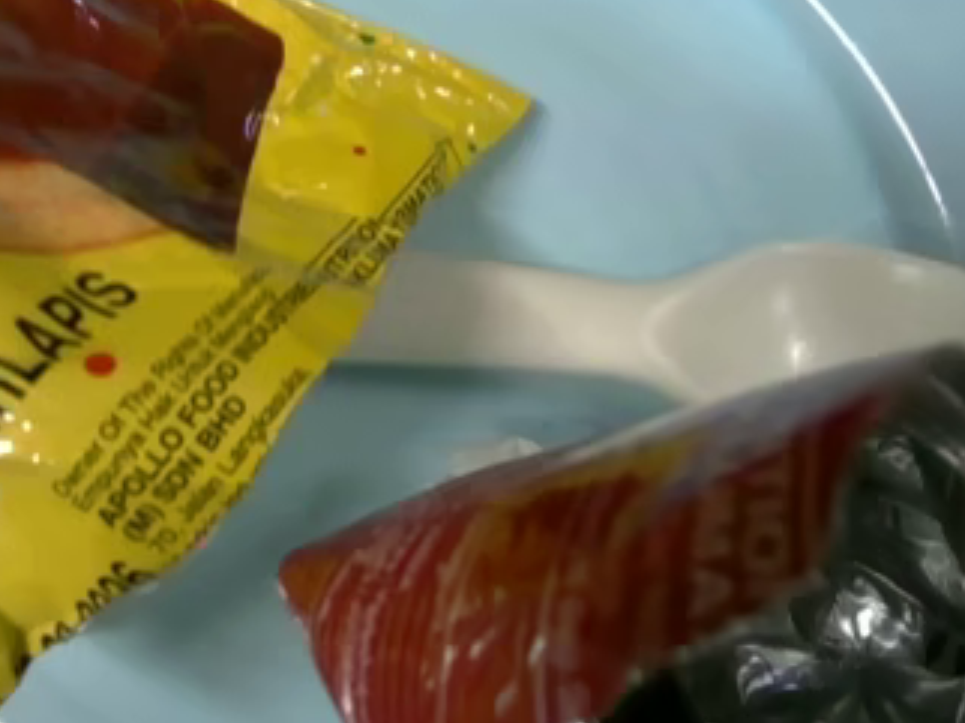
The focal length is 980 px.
Input: To turn away from the white spoon @ (801, 307), should the wrist camera pan left or right?
Output: left
Input: If this photo were rotated 180 degrees, would the white spoon @ (801, 307) end up right of centre?
Output: no
